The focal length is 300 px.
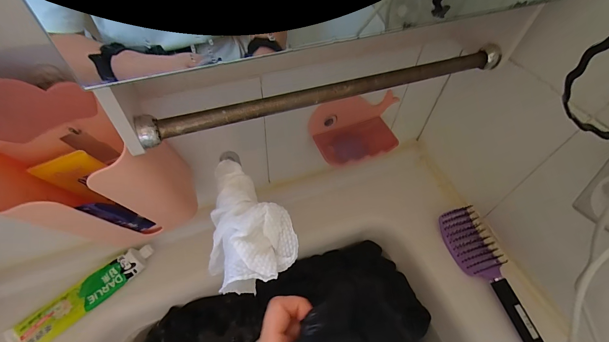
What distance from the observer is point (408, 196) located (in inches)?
24.28

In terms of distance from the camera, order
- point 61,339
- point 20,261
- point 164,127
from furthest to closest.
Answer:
point 20,261 → point 61,339 → point 164,127

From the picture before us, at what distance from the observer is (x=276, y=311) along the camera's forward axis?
0.241 m

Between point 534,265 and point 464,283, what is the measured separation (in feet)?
0.359

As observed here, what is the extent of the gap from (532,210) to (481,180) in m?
0.093

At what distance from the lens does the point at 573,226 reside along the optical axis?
1.355ft

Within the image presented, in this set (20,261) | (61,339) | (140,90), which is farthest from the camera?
(20,261)

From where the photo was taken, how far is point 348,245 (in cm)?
58.0

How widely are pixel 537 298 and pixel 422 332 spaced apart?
7.45 inches

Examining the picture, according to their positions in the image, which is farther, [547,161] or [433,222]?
[433,222]

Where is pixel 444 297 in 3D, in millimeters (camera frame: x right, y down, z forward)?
(235, 212, 502)

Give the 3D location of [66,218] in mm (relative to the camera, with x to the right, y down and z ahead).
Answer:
(-255, 51, 320)

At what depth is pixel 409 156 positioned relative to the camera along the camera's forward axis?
2.128 feet

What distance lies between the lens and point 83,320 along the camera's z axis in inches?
16.74

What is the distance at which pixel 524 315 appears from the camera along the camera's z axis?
0.448m

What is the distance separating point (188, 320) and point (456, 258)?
46.1 cm

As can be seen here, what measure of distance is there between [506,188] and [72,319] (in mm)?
697

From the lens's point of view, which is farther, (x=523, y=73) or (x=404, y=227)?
(x=404, y=227)

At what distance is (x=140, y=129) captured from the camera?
10.36 inches

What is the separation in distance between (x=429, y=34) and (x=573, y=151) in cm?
24.6

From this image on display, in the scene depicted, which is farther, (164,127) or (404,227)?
(404,227)

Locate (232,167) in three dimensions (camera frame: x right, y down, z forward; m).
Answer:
(-0.072, -0.004, 0.298)

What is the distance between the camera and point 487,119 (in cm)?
50.6
